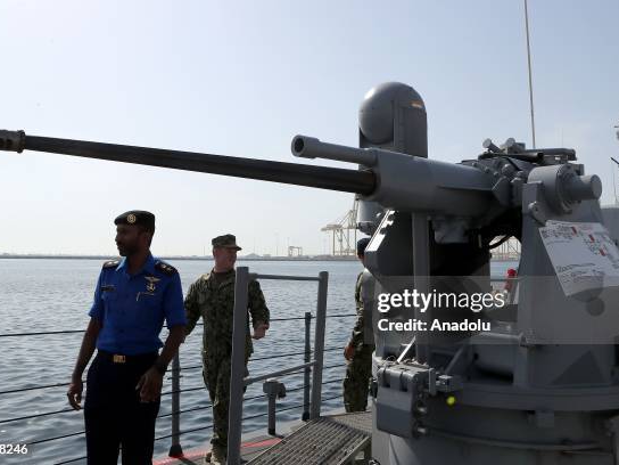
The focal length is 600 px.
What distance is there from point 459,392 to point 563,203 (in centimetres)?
87

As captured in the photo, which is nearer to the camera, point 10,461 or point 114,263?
point 114,263

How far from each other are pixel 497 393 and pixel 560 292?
0.47m

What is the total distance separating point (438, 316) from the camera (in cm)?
287

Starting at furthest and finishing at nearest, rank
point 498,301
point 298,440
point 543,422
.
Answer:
point 298,440 > point 498,301 > point 543,422

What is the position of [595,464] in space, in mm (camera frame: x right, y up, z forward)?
(1147, -928, 2437)

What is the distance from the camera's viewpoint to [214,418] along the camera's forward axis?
4.06m

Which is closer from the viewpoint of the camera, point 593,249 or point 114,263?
point 593,249

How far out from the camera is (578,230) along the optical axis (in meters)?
2.56

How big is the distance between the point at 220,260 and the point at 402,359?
1.97 meters

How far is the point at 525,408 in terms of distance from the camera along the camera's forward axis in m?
2.36

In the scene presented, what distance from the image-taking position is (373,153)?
2.30 meters

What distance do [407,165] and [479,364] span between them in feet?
3.01

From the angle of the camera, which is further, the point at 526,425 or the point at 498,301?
the point at 498,301

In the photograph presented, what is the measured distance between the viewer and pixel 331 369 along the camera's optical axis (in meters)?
12.0

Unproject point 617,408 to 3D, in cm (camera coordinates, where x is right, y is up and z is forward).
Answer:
(123, -70, 243)

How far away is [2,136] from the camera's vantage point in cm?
198

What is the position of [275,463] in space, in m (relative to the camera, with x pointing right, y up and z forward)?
(-0.18, -1.26, 3.29)

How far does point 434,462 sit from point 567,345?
76 cm

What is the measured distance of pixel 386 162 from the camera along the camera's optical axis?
2287mm

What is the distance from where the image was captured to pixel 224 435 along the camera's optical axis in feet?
13.3

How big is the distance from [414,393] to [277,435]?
9.22 ft

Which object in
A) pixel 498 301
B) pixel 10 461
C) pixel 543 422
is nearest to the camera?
pixel 543 422
